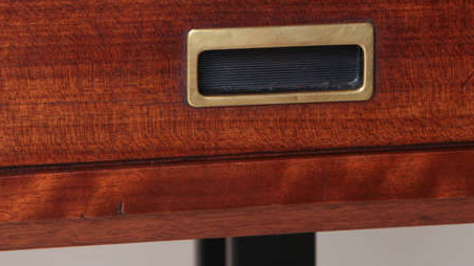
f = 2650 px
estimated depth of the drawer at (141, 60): 127 centimeters
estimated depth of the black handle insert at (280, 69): 128 centimeters
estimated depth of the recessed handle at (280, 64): 128 centimeters
